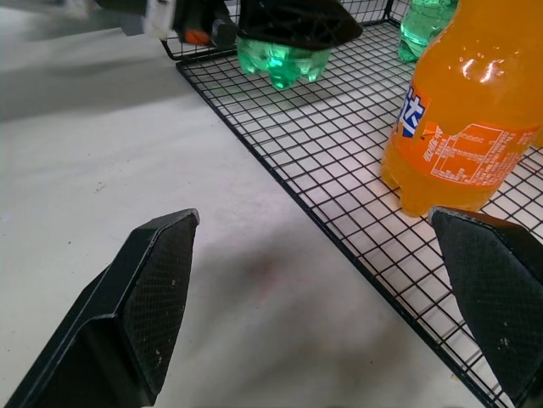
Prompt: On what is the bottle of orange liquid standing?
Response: On a black wire mesh

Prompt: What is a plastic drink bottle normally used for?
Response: It is normally used for storing and carrying a beverage.

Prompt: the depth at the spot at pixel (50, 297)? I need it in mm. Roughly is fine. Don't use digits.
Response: one hundred thirty-eight millimetres

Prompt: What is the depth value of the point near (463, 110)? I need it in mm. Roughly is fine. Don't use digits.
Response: one hundred thirty-seven millimetres

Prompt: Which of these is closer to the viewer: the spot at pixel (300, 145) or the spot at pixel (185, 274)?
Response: the spot at pixel (185, 274)

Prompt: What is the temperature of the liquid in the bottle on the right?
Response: The temperature of the liquid cannot be determined from the photo.

